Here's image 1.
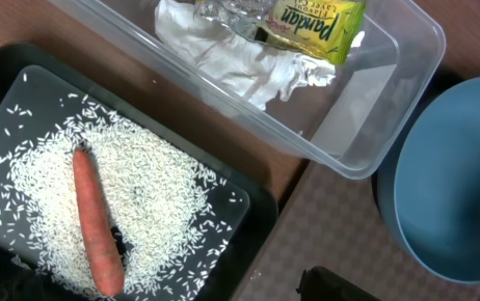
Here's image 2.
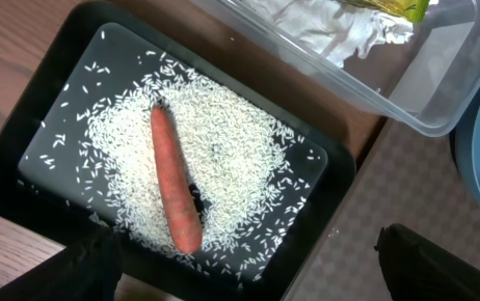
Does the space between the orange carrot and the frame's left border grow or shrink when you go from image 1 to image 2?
grow
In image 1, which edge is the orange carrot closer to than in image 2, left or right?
left
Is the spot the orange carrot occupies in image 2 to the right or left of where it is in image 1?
right
